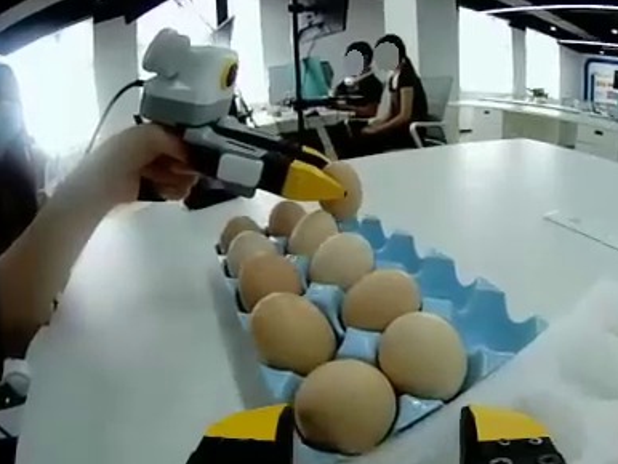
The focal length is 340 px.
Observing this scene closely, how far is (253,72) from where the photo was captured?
3994 mm

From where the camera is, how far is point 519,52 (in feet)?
15.06

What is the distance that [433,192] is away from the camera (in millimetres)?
458

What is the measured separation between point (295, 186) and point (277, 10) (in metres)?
4.65

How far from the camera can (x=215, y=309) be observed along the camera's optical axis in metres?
0.26

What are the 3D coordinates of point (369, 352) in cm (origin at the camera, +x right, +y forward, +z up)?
(2.6, 14.5, -5.5)

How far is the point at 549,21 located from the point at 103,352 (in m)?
6.96

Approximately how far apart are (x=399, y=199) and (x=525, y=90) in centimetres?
617.2

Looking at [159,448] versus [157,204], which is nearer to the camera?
[159,448]

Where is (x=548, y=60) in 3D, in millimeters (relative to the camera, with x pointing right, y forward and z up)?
(4386, 4685, 3493)

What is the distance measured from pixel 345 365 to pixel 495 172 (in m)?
0.55

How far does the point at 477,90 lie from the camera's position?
460.8cm

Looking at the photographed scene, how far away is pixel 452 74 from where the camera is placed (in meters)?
3.79

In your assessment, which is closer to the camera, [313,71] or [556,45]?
[313,71]

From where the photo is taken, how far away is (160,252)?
387 millimetres

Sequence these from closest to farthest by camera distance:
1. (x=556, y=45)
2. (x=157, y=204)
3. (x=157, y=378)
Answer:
1. (x=157, y=378)
2. (x=157, y=204)
3. (x=556, y=45)

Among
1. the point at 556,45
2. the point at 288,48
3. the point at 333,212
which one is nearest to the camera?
the point at 333,212

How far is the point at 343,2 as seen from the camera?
4.546 ft

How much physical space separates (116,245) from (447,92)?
6.802 ft

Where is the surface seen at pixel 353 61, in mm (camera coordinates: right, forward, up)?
(341, 2806, 1569)

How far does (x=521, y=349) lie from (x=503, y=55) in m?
6.29

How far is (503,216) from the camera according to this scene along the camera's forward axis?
0.35 metres

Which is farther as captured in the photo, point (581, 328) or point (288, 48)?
point (288, 48)
